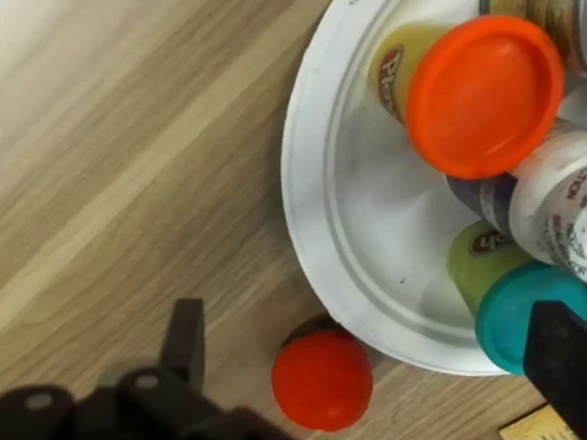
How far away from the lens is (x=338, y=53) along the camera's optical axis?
0.22 m

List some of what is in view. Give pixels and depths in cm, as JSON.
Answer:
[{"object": "red ball", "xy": [324, 380], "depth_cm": 24.8}, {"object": "teal-lidded tub", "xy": [507, 319], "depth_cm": 23.3}]

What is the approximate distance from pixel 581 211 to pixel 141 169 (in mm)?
158

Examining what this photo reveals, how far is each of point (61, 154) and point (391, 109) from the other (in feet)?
0.42

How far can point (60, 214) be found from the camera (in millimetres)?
243

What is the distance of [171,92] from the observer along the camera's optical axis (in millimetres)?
233

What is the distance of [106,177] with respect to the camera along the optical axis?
24.1cm

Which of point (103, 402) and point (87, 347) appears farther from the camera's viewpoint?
point (87, 347)

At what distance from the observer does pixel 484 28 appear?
184mm

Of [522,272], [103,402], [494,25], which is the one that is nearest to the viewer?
[103,402]

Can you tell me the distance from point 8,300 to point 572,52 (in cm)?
23.2

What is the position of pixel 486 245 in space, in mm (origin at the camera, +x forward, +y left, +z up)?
(258, -80, -11)

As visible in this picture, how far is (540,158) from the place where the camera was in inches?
8.08

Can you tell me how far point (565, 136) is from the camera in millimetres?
205

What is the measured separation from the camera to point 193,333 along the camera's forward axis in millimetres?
133

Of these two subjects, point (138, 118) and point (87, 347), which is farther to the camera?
point (87, 347)

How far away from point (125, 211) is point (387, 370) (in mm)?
151

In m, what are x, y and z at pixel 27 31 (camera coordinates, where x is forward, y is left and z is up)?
(0.216, 0.096, 0.068)
